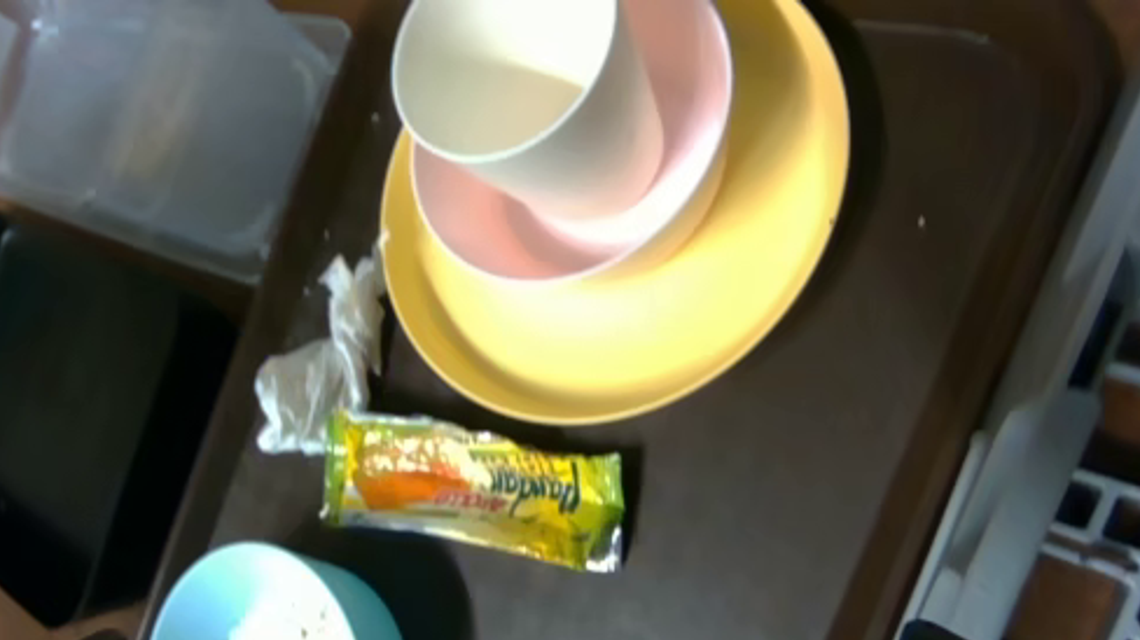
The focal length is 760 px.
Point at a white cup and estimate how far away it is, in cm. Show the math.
Location: (519, 73)
Opposite edges: (398, 109), (655, 109)
Apparent span = 655 - 398 = 257 px
Physical span ≈ 7.9 cm
Distance from the camera = focal length * physical span / apparent span = 760 * 7.9 / 257 = 23.4 cm
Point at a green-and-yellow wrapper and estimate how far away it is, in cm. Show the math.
Location: (426, 477)
Opposite edges: (467, 539), (486, 433)
Apparent span = sqrt((486 - 467)^2 + (539 - 433)^2) = 108 px
Physical span ≈ 4.2 cm
Distance from the camera = focal length * physical span / apparent span = 760 * 4.2 / 108 = 29.6 cm
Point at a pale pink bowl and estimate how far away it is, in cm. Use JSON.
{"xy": [519, 246], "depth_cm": 29.2}
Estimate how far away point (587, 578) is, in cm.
28.4
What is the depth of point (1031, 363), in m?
0.201
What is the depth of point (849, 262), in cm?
25.3
